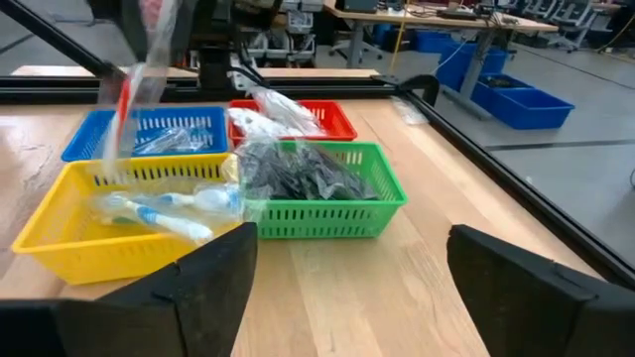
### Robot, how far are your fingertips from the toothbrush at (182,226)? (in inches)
approximately 6.8 inches

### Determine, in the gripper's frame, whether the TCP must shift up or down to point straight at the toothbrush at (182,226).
down

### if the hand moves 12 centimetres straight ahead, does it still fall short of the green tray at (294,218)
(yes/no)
yes

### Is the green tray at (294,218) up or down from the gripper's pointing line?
down

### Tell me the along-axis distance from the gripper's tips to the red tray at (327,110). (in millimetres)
approximately 379 millimetres

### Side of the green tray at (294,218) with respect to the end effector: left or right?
left

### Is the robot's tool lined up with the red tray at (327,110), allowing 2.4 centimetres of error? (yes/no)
yes

